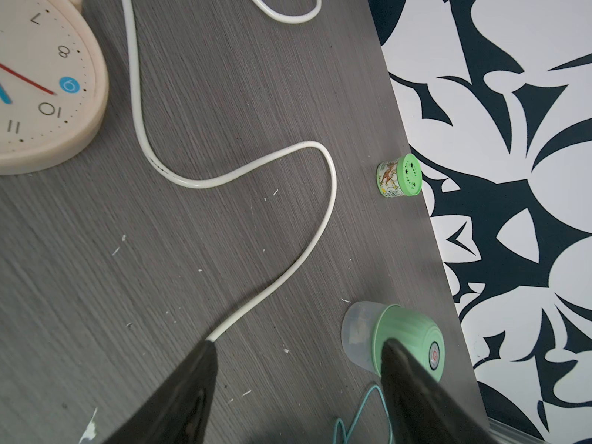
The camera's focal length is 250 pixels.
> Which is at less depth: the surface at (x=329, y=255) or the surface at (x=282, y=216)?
surface at (x=282, y=216)
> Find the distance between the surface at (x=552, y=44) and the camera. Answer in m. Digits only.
0.359
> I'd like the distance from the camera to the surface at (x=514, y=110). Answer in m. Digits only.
0.422
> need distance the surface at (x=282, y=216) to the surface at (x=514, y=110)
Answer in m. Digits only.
0.444
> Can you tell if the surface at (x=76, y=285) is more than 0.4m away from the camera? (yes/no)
No.
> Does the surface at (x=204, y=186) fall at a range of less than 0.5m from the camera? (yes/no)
Yes.
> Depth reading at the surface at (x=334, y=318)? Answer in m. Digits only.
0.353
